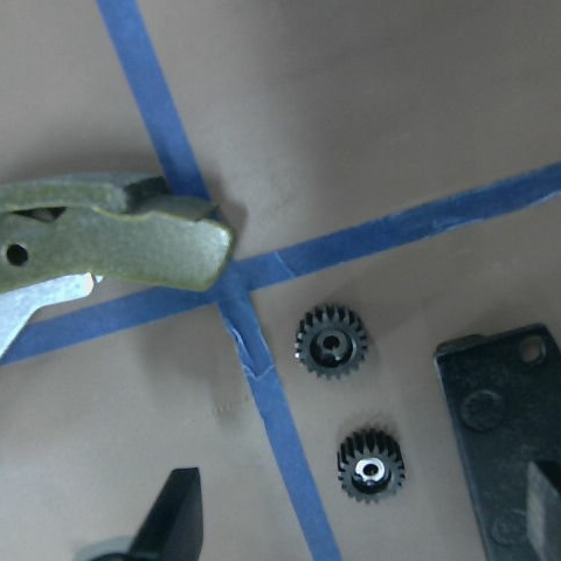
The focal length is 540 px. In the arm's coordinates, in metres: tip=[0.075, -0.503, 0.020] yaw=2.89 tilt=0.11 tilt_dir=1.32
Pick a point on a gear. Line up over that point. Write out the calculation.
Gear: at (368, 464)
Spot straight below the gripper: (357, 449)
Gap right in the image ≈ 0.003 m
Gap up in the image ≈ -0.005 m
Image right, in the arm's axes = (cos(yaw), sin(yaw)) = (cos(2.89), sin(2.89)) = (-0.969, 0.249)
Image up, in the arm's axes = (-sin(yaw), cos(yaw)) = (-0.249, -0.969)
Move = gap right × image right + gap up × image up = 0.003 × (-0.969, 0.249) + (-0.005) × (-0.249, -0.969) = (-0.002, 0.006) m
Target = tip + move = (0.075, -0.503) + (-0.002, 0.006) = (0.073, -0.497) m
Length of the move = √((-0.002)² + 0.006²) = 0.006 m
Lined up before moving (within 0.02 m)? 0.006 < 0.02, so yes
